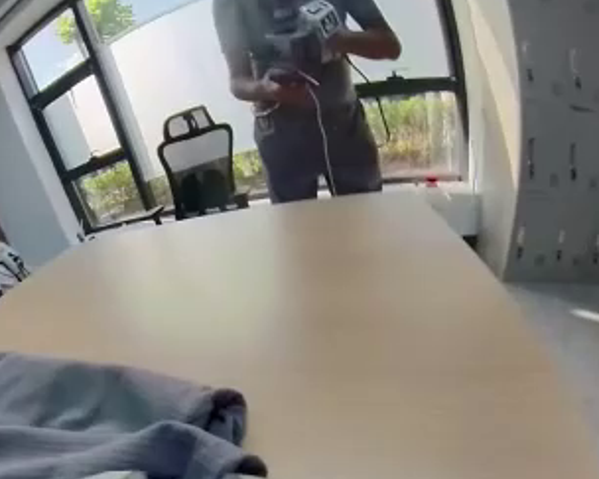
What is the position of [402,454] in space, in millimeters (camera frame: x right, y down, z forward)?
(76, 127, 164)

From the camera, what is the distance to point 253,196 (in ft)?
8.355

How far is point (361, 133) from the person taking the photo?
1172 mm

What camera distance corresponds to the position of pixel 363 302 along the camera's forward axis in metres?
0.325

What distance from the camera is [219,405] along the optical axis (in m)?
0.180

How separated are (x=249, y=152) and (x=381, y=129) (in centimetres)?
100.5

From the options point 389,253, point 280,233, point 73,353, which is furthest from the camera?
point 280,233

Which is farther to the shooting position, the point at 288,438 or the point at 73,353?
the point at 73,353

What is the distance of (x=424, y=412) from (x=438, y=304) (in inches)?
5.51

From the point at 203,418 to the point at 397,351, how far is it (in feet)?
0.560

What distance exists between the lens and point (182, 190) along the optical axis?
1.930 meters

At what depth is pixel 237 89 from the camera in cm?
100.7

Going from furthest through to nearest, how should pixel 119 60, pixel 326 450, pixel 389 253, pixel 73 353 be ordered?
1. pixel 119 60
2. pixel 389 253
3. pixel 73 353
4. pixel 326 450

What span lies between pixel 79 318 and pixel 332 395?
1.223 ft

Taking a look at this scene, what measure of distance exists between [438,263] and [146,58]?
2703 millimetres

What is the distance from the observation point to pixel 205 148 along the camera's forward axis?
1890mm

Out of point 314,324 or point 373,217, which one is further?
point 373,217

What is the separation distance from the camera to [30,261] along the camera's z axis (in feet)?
8.444

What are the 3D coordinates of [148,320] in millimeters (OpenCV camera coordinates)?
(-182, 95, 324)

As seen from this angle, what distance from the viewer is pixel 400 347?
0.844 ft

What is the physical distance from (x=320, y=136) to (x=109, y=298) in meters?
0.900

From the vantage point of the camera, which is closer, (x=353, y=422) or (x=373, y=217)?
(x=353, y=422)

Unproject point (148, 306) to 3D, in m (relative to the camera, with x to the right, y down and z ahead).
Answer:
(-0.199, 0.084, 0.357)
